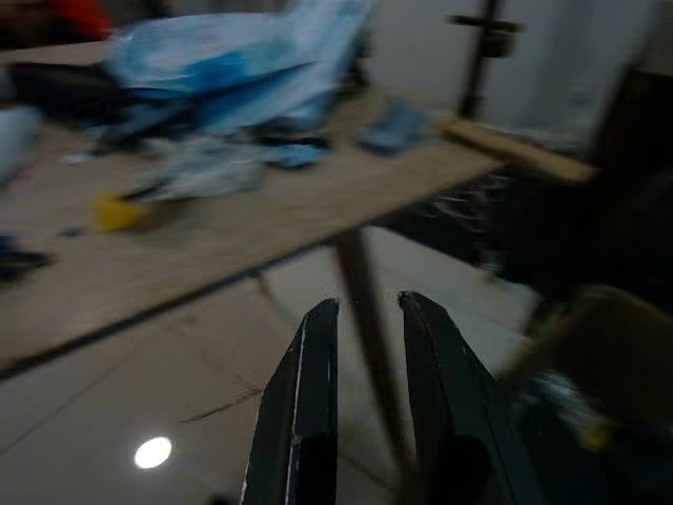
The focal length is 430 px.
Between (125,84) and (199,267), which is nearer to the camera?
(199,267)

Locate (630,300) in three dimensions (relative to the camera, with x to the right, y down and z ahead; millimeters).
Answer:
(316, 55, 467)

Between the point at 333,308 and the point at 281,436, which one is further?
the point at 333,308

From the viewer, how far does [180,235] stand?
28.3cm

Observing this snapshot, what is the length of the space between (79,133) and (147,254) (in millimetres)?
197

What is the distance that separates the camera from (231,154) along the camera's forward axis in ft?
1.19

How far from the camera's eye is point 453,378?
76 millimetres

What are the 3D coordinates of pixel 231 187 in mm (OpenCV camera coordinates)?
(-81, -47, 332)

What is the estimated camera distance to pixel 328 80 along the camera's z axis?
1.448 feet

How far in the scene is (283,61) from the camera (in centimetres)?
43.3

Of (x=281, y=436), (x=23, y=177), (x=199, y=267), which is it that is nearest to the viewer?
(x=281, y=436)

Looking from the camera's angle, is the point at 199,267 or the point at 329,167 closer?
the point at 199,267

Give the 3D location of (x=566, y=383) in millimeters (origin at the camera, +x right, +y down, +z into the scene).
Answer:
(286, 168, 541)

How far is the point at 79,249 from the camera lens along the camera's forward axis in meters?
0.26

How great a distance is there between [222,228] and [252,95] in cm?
19.0

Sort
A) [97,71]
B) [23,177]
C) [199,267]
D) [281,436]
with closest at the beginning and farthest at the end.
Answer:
1. [281,436]
2. [199,267]
3. [23,177]
4. [97,71]

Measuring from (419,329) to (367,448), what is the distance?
3.040 feet

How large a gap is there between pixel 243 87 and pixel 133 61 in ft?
0.33

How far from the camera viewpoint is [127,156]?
35.6 cm

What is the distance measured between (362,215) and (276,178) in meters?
0.08

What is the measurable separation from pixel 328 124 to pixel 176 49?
157mm

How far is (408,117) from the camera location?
1.443 ft

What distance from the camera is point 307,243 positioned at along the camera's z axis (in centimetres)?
29.3
